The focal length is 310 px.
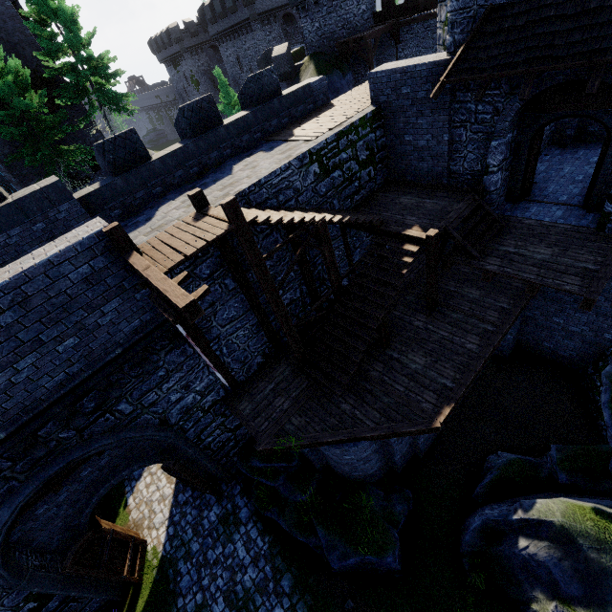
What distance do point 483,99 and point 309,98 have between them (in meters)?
7.02

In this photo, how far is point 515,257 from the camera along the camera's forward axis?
900 centimetres

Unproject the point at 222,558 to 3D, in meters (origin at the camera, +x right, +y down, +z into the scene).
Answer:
(-3.01, 9.09, 10.99)

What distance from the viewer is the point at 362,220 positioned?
9891 mm

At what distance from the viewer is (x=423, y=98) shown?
10.0 m

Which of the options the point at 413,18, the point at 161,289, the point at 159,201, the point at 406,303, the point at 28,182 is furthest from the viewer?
the point at 28,182

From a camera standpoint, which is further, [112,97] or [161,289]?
[112,97]

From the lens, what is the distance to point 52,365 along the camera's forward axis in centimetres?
667

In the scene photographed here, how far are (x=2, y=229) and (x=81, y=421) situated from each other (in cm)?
540

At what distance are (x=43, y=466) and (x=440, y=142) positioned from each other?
15.1 m

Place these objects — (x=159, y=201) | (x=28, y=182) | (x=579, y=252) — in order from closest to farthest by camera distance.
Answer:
1. (x=579, y=252)
2. (x=159, y=201)
3. (x=28, y=182)

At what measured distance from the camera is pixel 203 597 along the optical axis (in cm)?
1029

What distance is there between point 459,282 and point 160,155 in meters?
11.8

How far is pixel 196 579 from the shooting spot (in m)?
10.8

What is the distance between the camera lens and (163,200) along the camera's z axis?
33.4 feet

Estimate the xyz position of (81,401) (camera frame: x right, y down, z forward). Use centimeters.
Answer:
(-573, 243, 782)

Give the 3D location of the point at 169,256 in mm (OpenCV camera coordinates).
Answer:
(-2896, -1047, 6504)

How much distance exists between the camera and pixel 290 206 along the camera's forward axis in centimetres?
999

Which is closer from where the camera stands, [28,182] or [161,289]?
[161,289]

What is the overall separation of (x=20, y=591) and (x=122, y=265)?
9.81 metres

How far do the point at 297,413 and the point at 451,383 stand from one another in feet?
15.9

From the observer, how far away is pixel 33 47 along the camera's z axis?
2319cm

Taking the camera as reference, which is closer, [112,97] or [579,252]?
[579,252]
